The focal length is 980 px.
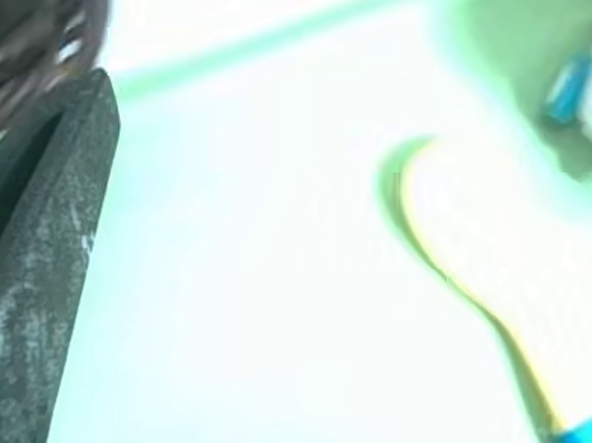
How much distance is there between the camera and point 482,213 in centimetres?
33.5

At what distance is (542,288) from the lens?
0.333 m

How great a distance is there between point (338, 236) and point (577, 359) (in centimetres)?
9.2

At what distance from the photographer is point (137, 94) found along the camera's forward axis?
0.328m

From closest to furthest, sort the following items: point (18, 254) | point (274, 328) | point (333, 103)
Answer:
point (18, 254) < point (274, 328) < point (333, 103)

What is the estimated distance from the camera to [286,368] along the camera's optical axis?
314 mm

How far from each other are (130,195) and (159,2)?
0.071 meters

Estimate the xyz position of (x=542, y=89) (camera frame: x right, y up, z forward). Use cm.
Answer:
(9.2, 4.9, 35.3)

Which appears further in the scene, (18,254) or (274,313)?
(274,313)

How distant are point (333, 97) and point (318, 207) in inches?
1.59

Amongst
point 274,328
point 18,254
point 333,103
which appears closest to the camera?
point 18,254

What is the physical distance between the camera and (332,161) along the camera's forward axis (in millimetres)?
333

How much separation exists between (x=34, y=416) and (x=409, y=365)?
0.232 metres

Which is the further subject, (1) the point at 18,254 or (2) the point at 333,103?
(2) the point at 333,103

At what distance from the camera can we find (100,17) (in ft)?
0.760

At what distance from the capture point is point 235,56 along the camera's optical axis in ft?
1.104

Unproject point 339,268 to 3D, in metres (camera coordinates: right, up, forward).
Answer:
(0.015, -0.015, 0.324)

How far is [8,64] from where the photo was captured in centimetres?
22.4

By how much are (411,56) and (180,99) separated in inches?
3.29

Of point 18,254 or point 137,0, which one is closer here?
point 18,254

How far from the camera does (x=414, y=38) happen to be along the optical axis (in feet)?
1.147

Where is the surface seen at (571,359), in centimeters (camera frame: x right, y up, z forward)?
(9.4, -4.7, 32.9)
